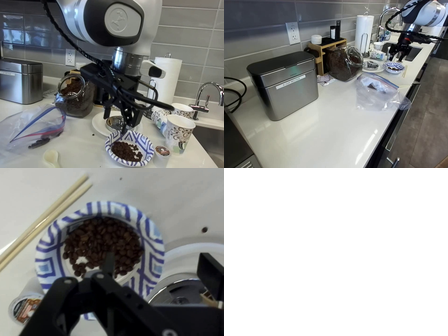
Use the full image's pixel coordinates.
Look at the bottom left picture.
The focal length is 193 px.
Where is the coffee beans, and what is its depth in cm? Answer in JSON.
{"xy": [106, 239], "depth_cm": 23.2}
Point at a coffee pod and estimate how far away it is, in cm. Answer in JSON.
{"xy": [27, 308], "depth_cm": 22.1}
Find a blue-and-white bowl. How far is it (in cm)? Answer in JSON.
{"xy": [41, 255], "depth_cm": 20.9}
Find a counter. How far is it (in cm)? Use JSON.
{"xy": [182, 186], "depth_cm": 24.3}
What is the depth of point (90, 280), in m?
0.118
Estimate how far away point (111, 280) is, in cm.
11.4
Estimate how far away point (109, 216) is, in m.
0.214
